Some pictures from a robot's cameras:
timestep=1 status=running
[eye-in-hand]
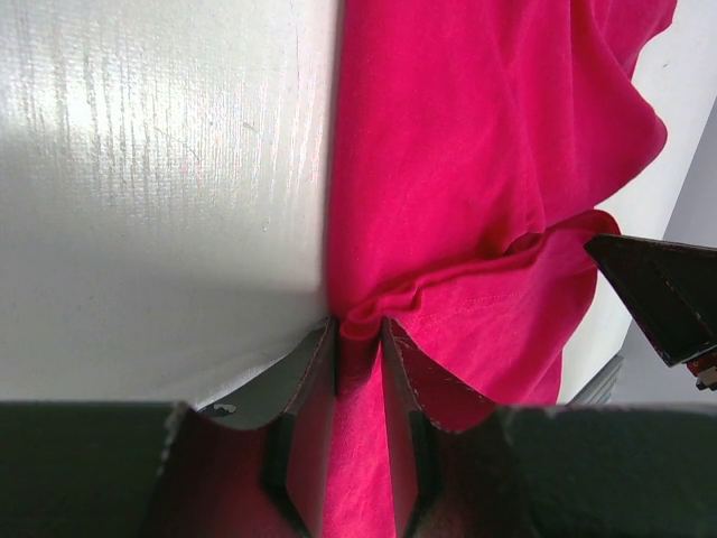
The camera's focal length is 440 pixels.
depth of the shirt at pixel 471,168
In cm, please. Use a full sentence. By my estimate, the shirt at pixel 471,168 is 16.8 centimetres from the camera.
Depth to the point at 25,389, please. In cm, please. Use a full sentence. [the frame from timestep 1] Looking through the camera, the point at 25,389 is about 9.2 centimetres away.
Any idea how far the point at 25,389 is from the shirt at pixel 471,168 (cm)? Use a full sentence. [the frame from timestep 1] In the real scene, the point at 25,389 and the shirt at pixel 471,168 are separated by 14.8 centimetres, point to point.
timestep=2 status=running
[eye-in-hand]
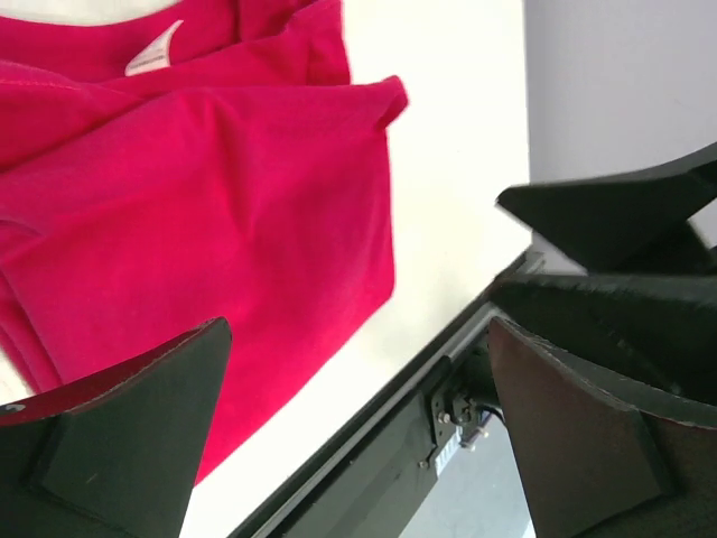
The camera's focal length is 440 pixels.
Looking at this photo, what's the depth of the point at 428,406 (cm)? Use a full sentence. In this image, the depth of the point at 428,406 is roughly 49.6 centimetres.
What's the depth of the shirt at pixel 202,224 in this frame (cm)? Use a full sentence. Relative to the camera, the shirt at pixel 202,224 sits at a depth of 23.5 centimetres.
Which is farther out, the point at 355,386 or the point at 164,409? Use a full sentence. Checking the point at 355,386 against the point at 164,409, the farther from the camera turns out to be the point at 355,386.
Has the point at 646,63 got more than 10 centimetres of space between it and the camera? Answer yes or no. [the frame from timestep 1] Yes
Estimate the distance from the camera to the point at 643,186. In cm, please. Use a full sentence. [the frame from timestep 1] The depth of the point at 643,186 is 42.5 centimetres.
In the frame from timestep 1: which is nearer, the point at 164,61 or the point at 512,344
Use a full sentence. Looking at the point at 164,61 and the point at 512,344, the camera sits closer to the point at 164,61.
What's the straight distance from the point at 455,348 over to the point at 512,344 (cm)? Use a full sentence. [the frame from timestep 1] A straight line from the point at 455,348 to the point at 512,344 would be 6.1 centimetres long.
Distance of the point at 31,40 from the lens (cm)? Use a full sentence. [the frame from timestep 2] The distance from the camera to the point at 31,40 is 18.5 centimetres.
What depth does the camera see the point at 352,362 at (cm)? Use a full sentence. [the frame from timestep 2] The range from the camera to the point at 352,362 is 38.4 centimetres.
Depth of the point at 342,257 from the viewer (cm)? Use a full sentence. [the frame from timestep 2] The camera's distance to the point at 342,257 comes out to 32.0 centimetres.
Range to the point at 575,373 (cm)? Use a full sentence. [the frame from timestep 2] The point at 575,373 sits 10.0 centimetres from the camera.
